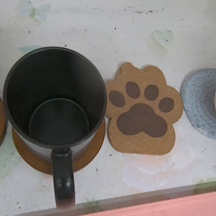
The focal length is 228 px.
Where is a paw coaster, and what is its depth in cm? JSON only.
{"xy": [141, 111], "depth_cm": 30.0}
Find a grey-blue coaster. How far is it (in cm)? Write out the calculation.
Location: (200, 100)
Edge pixels: (202, 68), (210, 138)
Size in pixels = √((210 − 202)² + (138 − 68)²) = 70 px
True size ≈ 10.0 cm
Distance = focal length × true size ÷ size in pixels = 228 × 10.0 ÷ 70 = 32.6 cm
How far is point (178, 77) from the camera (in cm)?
33.5
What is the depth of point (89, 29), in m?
0.330
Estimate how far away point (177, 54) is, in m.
0.347
